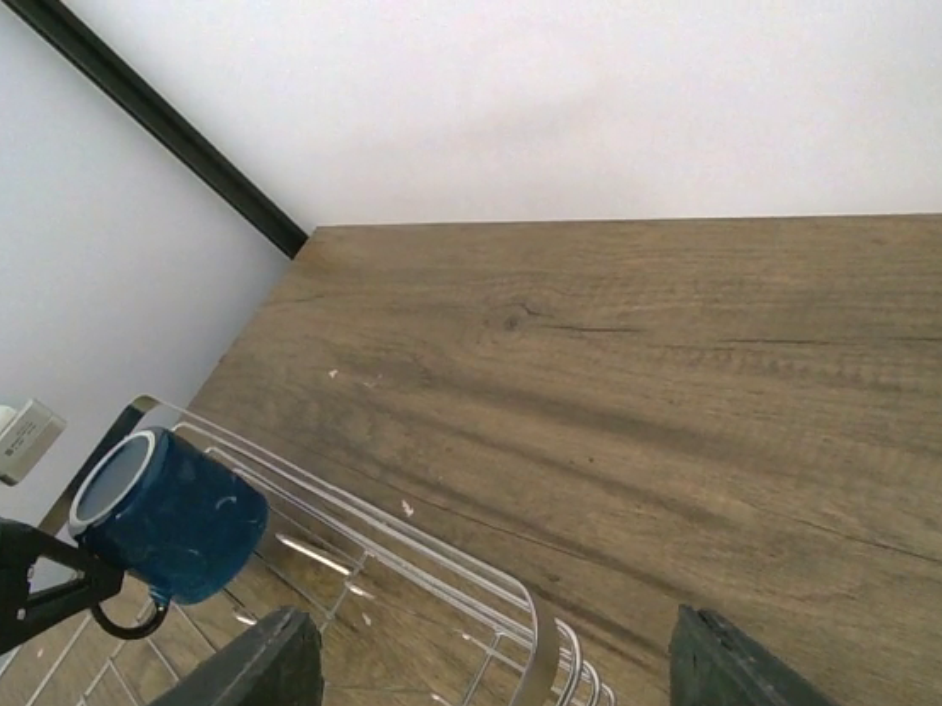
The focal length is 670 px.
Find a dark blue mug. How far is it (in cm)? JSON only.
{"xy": [160, 511], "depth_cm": 37.8}
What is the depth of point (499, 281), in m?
0.492
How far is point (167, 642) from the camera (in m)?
0.488
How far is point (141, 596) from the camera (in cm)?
53.8
